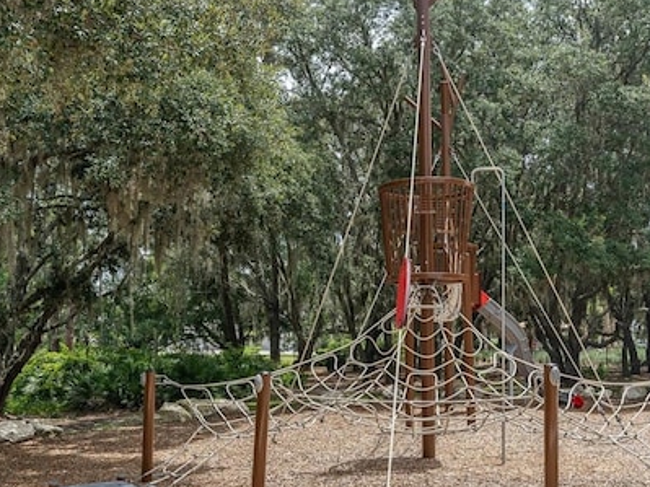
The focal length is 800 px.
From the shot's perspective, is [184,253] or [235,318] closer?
[184,253]

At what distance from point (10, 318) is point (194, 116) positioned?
4772 millimetres

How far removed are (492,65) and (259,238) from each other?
476cm

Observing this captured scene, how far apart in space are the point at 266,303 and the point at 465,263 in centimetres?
1114

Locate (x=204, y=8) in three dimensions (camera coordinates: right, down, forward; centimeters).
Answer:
(-101, -197, 680)

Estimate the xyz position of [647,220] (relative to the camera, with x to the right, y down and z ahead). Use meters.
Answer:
(5.14, -0.36, 12.42)

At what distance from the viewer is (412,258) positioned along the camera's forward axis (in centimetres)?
684

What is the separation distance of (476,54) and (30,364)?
884 centimetres

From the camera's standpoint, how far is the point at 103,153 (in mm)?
8335

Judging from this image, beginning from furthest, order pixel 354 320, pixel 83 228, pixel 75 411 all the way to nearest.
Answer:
pixel 354 320 > pixel 75 411 > pixel 83 228

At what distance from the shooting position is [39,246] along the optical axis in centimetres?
1166

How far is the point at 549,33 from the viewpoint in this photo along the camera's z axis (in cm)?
1444

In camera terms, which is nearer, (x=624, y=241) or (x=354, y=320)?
(x=624, y=241)

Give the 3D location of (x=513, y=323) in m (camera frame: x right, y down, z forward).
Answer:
(2.21, 0.93, 9.20)

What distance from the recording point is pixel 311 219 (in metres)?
12.7

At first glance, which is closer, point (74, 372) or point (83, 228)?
point (83, 228)

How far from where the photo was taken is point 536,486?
554 centimetres

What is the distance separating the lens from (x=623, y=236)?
12.5 m

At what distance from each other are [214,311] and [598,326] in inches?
383

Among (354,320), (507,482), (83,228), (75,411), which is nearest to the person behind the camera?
(507,482)

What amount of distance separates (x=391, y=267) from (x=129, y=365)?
26.5 feet

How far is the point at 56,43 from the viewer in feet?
18.4

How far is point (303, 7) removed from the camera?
1092cm
